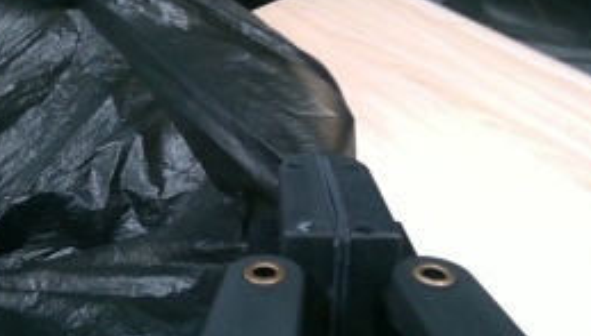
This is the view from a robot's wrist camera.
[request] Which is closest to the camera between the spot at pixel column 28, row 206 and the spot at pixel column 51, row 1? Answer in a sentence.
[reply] The spot at pixel column 28, row 206 is the nearer one.
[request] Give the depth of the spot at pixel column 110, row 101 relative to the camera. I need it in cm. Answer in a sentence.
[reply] The depth is 19.9 centimetres.
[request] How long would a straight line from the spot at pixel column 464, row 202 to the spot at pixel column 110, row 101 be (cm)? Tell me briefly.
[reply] Approximately 26.6 centimetres.
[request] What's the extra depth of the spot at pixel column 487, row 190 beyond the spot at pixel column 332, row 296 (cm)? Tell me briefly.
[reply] Around 29.4 centimetres, I think.
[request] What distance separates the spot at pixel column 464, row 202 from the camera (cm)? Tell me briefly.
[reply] Approximately 36.9 centimetres.
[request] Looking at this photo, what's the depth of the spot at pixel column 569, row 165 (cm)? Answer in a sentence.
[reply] That's 38.3 centimetres.
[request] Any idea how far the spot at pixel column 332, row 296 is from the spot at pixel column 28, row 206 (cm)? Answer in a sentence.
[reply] The distance is about 14.5 centimetres.
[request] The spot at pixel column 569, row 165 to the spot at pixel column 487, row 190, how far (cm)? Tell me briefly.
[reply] About 6.7 centimetres, straight-line.
